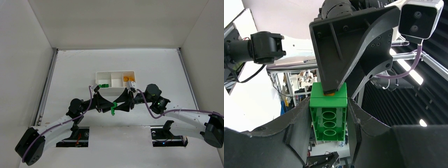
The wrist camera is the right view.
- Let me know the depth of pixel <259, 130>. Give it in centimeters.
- approx. 6.9 cm
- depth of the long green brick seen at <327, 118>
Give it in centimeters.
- approx. 14.3 cm
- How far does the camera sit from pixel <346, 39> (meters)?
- approx. 0.170 m
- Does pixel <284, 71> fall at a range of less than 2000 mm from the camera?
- yes
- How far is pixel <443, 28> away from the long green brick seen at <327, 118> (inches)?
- approx. 128.6 in
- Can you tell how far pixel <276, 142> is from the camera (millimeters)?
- approx. 56 mm
